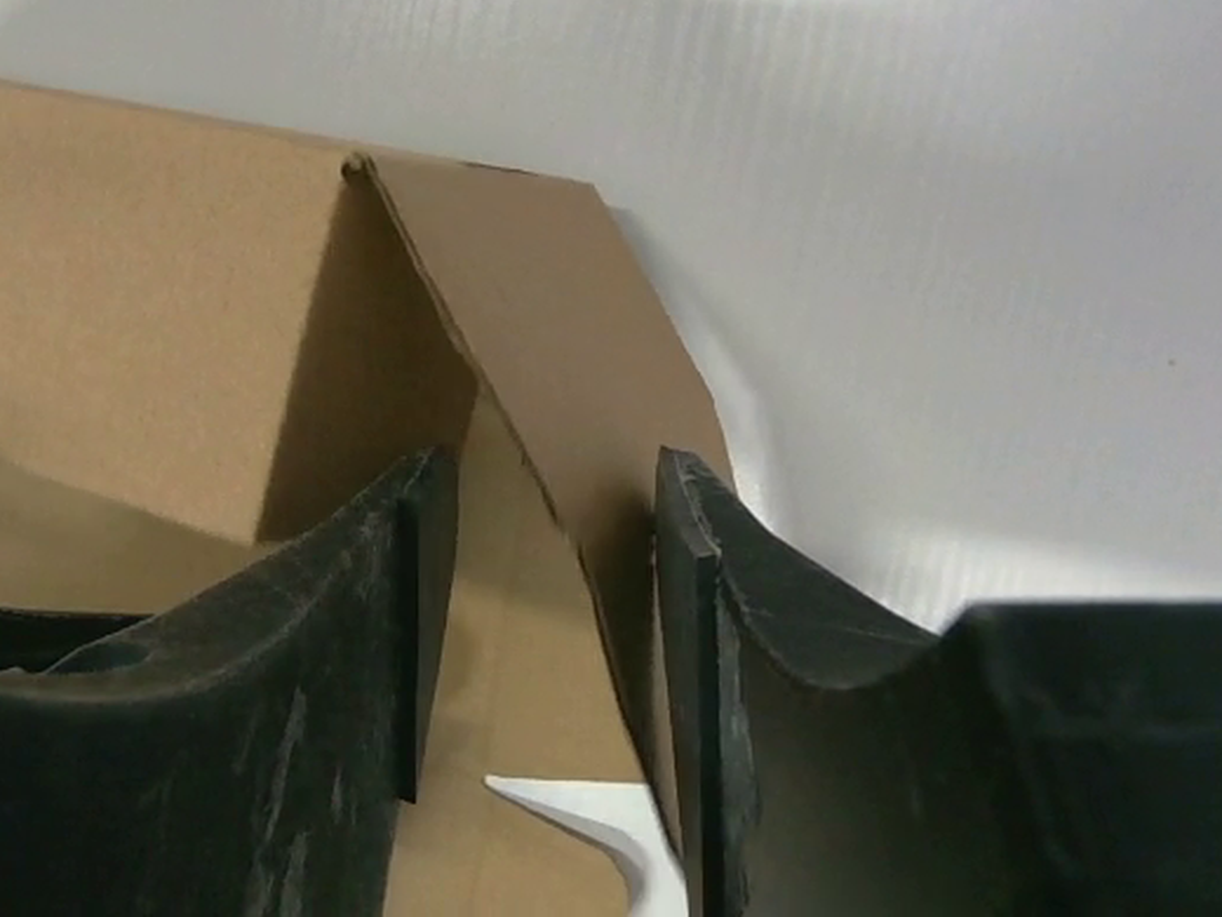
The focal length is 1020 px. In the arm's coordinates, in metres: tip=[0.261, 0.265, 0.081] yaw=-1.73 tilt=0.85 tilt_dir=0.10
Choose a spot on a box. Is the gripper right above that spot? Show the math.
Box: pixel (116, 318)
Where the gripper would land: (665, 417)
Offset right in the picture ≈ -0.056 m
Offset up in the picture ≈ 0.023 m
Picture right, in the arm's axes = (cos(yaw), sin(yaw)) = (cos(-1.73), sin(-1.73)) = (-0.159, -0.987)
Picture up, in the arm's axes = (-sin(yaw), cos(yaw)) = (0.987, -0.159)
Move = offset right × picture right + offset up × picture up = -0.056 × (-0.159, -0.987) + 0.023 × (0.987, -0.159) = (0.032, 0.052) m
New position = tip + move = (0.261, 0.265) + (0.032, 0.052) = (0.293, 0.317) m
Length of the move = √(0.032² + 0.052²) = 0.061 m
Lined up (within 0.02 m)? 0.061 ≥ 0.02, so no
